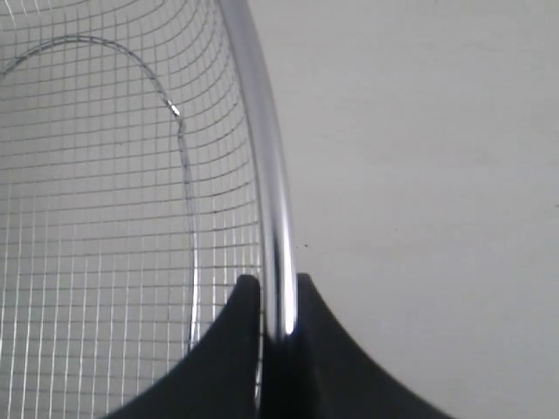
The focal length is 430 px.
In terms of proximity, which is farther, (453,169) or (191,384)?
(453,169)

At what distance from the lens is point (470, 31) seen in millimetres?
209

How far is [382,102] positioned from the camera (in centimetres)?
20.4

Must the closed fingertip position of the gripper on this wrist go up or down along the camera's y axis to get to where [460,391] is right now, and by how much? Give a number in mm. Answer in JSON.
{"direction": "down", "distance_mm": 53}

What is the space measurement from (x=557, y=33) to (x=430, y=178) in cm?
9.6

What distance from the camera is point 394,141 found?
200 mm

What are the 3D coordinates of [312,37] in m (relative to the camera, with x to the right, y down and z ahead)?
(0.016, -0.075, 0.209)

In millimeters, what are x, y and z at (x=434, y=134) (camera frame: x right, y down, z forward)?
(72, -26, 201)

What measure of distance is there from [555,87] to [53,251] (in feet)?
0.791

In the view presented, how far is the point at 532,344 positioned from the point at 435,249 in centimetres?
5.6

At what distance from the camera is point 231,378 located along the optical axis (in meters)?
0.069

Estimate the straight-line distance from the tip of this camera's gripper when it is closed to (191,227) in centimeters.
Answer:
8.2

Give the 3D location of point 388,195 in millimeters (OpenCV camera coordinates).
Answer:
(50, 2, 196)

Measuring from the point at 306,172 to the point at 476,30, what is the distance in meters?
0.108

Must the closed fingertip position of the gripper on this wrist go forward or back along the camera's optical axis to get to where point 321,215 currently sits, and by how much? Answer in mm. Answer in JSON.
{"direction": "forward", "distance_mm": 75}

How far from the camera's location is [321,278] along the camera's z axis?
0.625ft

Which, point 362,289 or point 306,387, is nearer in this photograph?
point 306,387

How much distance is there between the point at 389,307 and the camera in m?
0.188

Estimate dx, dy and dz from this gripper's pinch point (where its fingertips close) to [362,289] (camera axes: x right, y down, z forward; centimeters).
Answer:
(3.7, 1.1, 7.0)

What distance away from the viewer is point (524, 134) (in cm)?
20.1

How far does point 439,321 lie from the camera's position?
0.188 m

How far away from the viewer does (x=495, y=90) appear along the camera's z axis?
20.4cm

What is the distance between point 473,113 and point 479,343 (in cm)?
10.3

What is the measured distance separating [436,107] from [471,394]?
0.126 m
